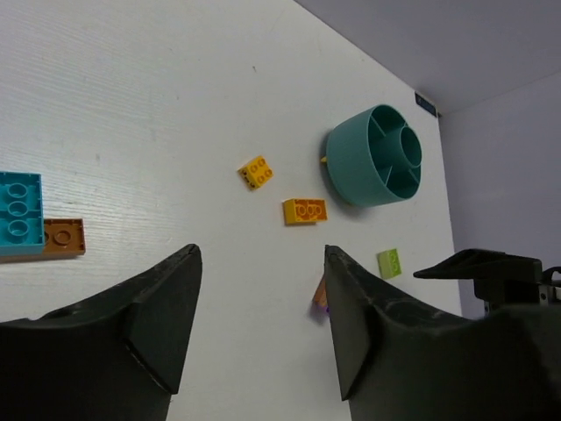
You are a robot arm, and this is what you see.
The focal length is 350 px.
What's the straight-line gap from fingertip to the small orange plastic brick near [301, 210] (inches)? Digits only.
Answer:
12.9
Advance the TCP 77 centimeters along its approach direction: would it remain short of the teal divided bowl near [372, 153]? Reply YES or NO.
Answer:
NO.
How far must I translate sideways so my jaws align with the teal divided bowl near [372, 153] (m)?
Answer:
right: 0.151
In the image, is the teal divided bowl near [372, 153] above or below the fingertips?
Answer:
Above.
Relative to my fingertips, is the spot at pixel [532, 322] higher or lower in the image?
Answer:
Lower.
